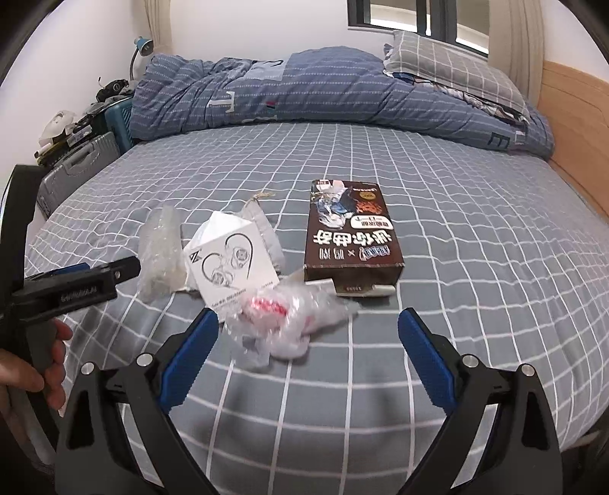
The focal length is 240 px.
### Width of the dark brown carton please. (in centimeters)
Just about 9.0 centimetres.

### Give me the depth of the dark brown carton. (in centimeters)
I'd estimate 21.5 centimetres.

